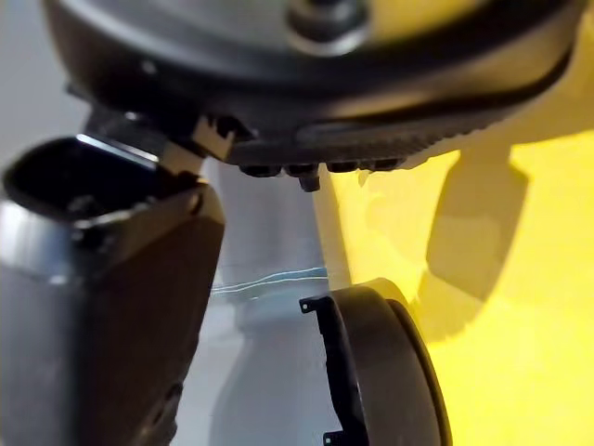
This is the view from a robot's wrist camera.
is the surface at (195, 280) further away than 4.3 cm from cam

Yep

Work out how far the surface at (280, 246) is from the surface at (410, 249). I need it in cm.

Around 66.9 cm

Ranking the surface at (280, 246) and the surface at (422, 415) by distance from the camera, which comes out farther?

The surface at (280, 246)

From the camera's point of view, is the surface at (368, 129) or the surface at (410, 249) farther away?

The surface at (410, 249)

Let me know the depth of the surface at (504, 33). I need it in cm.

Around 4.2 cm

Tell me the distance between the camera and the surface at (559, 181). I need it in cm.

Around 6.8 cm

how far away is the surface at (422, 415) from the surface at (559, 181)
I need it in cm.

Around 10.2 cm

